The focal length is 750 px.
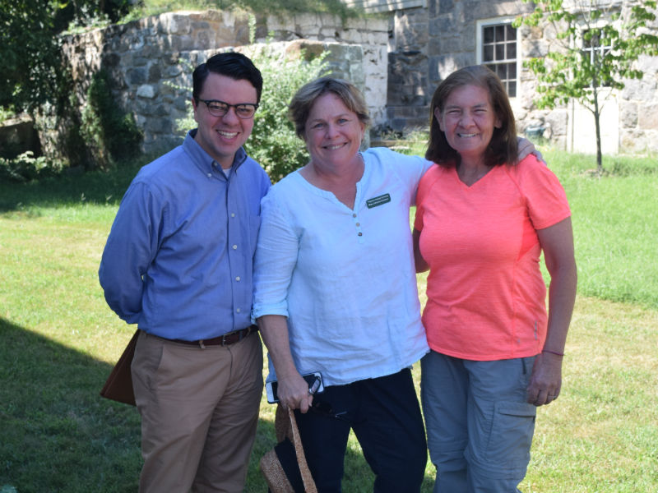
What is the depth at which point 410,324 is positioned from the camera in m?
2.83

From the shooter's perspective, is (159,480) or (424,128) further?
(424,128)

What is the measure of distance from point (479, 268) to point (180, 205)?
1.12 meters

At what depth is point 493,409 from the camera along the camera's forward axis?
2.74m

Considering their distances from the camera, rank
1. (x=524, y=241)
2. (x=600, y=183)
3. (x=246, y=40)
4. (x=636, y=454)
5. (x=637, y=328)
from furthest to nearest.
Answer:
(x=246, y=40)
(x=600, y=183)
(x=637, y=328)
(x=636, y=454)
(x=524, y=241)

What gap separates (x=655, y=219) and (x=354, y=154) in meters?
6.59

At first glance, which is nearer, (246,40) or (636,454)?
(636,454)

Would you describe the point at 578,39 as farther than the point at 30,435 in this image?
Yes

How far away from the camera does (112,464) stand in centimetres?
408

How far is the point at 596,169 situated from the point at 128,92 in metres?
8.22

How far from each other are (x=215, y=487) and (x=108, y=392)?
598mm

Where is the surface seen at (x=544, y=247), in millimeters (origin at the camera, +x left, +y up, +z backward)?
(-784, -4, -2729)

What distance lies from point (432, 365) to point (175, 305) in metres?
1.01

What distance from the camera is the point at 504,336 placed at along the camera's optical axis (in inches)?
108

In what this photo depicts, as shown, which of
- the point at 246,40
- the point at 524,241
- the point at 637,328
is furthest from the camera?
the point at 246,40

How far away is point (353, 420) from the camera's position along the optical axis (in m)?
2.84

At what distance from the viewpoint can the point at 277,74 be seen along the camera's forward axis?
9.92 m

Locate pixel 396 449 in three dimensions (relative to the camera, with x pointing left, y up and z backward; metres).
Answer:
(-0.26, -0.77, -2.82)

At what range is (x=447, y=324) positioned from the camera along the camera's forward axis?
2.83 metres

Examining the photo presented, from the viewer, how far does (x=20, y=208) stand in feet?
37.5

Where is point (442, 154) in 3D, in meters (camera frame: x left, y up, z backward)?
(-0.45, 0.36, -2.95)

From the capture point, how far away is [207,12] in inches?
488

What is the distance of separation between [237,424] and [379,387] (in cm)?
62
